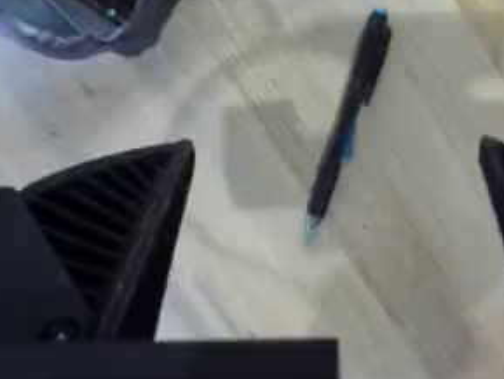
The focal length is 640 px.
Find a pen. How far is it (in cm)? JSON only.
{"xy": [374, 46], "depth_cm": 36.8}
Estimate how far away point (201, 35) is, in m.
0.374
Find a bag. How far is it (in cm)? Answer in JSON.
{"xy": [35, 14], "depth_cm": 30.3}
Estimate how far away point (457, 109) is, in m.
0.380
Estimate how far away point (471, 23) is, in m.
0.373
